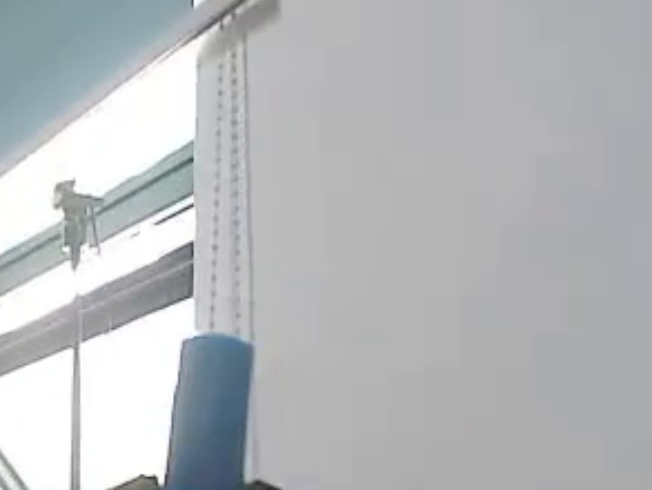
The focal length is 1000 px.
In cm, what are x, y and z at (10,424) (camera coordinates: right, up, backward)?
(-43.4, -24.6, -134.8)

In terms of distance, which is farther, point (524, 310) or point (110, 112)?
point (110, 112)

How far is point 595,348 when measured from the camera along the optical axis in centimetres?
53.1

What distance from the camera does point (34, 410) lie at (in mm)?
1314

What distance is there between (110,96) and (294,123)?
291 millimetres

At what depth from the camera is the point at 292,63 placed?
2.625ft

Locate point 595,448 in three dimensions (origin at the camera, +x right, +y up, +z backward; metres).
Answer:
(0.136, -0.103, -0.513)

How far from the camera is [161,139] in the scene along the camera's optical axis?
1124 millimetres

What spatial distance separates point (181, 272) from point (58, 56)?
277 mm

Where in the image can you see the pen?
[208,433]

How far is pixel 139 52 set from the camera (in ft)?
3.201

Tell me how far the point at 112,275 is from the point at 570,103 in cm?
72.7

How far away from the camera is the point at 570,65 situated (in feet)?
1.979

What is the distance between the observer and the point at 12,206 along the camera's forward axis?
142.8 cm

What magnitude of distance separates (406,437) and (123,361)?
23.65 inches

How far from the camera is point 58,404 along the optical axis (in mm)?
1263

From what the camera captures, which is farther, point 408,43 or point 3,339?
point 3,339

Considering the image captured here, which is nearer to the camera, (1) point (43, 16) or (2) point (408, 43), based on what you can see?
(2) point (408, 43)
